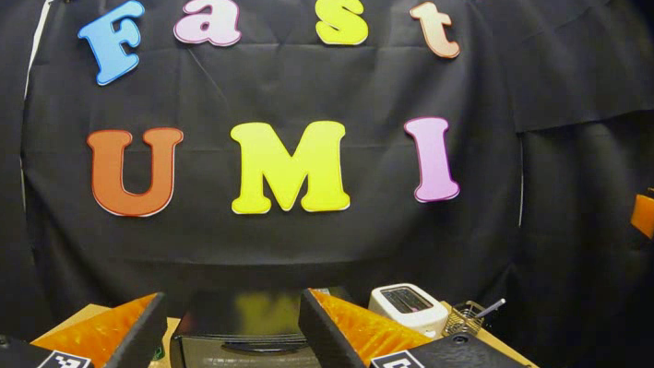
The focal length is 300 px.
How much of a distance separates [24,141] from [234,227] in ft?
2.54

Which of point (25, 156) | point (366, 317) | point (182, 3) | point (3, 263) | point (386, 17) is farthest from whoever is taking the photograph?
point (386, 17)

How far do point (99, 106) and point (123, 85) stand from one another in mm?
111

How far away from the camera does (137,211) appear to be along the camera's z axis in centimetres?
73.1

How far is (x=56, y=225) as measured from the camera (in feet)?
2.04

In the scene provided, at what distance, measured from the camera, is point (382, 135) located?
907 mm

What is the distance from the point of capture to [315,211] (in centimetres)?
87.3

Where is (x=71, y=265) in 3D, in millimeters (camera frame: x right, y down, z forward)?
(-788, 327, 651)

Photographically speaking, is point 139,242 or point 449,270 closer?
point 139,242

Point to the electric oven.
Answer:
(249, 355)

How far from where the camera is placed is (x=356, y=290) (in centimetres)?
87.1

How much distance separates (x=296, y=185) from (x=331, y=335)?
2.499 feet

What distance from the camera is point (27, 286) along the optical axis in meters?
0.51

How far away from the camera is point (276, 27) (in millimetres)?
837

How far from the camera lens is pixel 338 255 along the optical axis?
0.87 m

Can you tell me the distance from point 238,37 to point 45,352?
3.243 feet

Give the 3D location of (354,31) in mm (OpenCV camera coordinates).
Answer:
(134, -589, 908)

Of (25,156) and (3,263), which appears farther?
(25,156)
